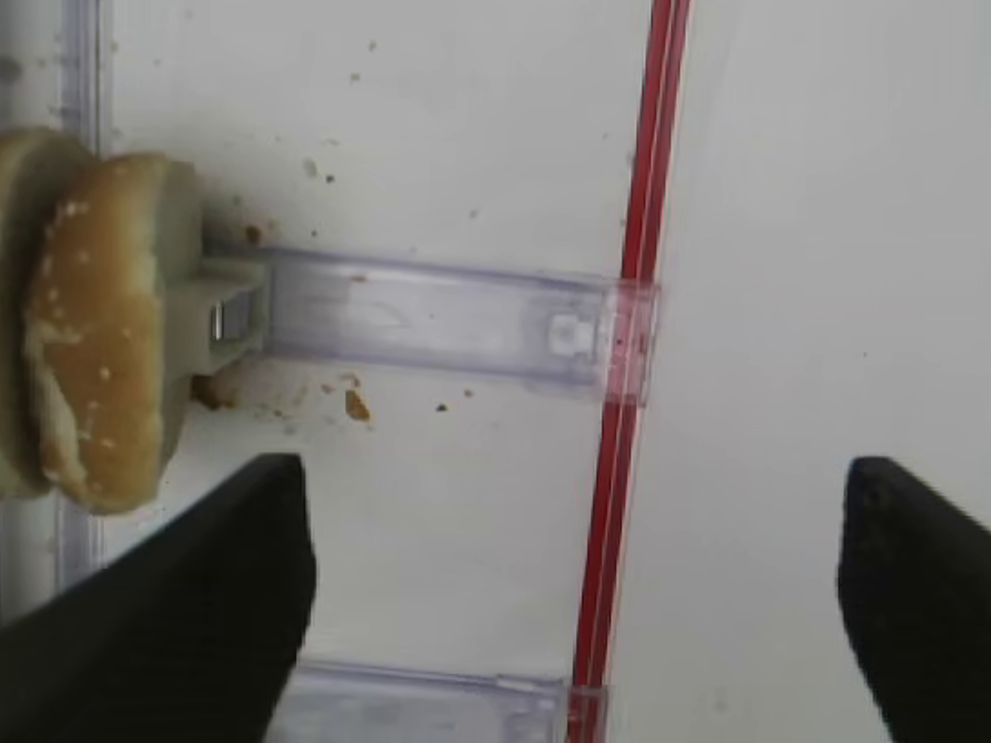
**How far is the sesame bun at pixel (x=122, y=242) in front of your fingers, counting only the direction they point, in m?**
0.077

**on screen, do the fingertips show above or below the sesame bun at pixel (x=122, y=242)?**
below

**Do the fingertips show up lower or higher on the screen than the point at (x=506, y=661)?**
higher

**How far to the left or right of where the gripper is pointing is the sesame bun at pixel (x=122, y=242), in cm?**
left: 9.3

